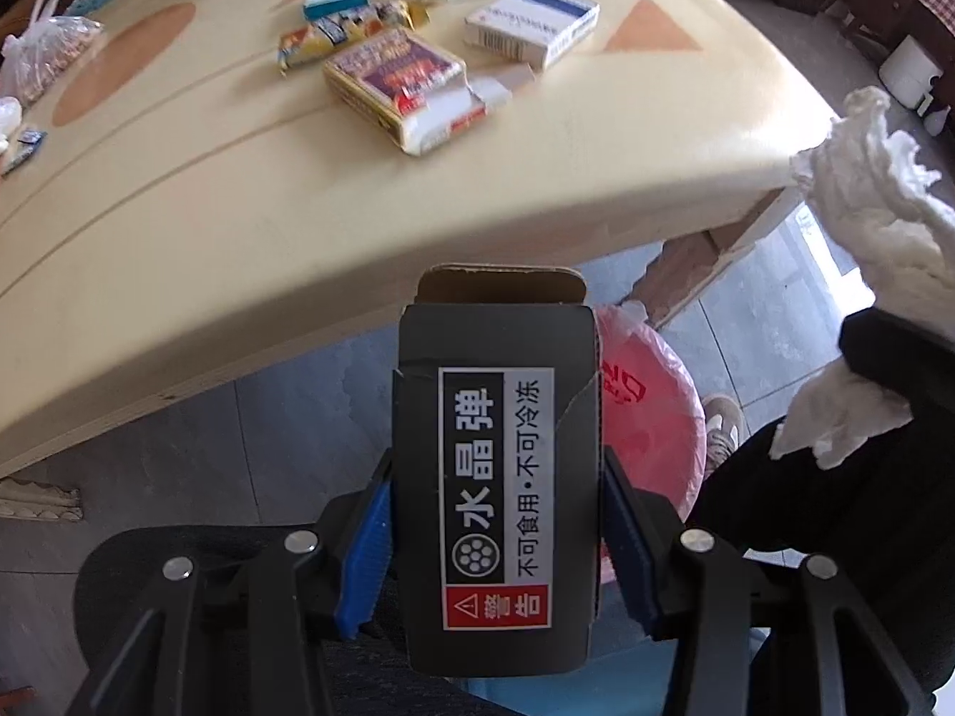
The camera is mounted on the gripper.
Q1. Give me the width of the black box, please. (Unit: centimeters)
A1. 5.0 centimetres

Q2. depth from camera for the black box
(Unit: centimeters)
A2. 10.4 centimetres

